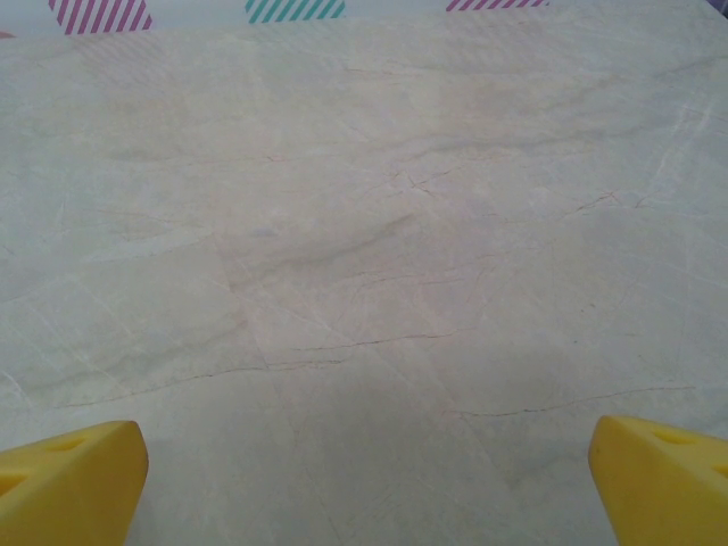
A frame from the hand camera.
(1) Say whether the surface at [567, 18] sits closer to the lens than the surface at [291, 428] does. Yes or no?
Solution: No
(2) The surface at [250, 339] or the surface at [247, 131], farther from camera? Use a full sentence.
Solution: In this photo, of the surface at [250, 339] and the surface at [247, 131], the more distant one is the surface at [247, 131].
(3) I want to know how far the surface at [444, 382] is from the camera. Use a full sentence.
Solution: Along the camera's viewing axis, the surface at [444, 382] is 16.9 cm out.
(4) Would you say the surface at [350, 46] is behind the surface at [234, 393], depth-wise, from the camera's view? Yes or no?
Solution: Yes
